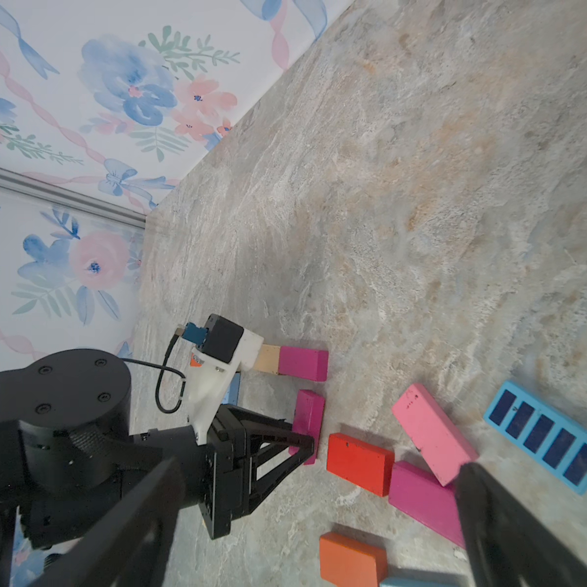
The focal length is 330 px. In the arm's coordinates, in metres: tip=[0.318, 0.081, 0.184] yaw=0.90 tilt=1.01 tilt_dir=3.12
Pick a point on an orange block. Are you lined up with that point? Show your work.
Orange block: pixel (352, 563)
Going straight down, the gripper lands at: (504, 435)
Error right in the picture ≈ -0.125 m
Error up in the picture ≈ -0.101 m
Picture right, in the arm's axes = (cos(yaw), sin(yaw)) = (cos(0.90), sin(0.90)) = (0.622, 0.783)
Picture up, in the arm's axes = (-sin(yaw), cos(yaw)) = (-0.783, 0.622)
Move = error right * picture right + error up * picture up = -0.125 * (0.622, 0.783) + (-0.101) * (-0.783, 0.622) = (0.001, -0.161) m
Target = tip + move = (0.318, 0.081) + (0.001, -0.161) = (0.319, -0.080) m
Distance to move = sqrt(0.001^2 + (-0.161)^2) = 0.161 m
Lined up (within 0.02 m)? 0.161 >= 0.02, so no
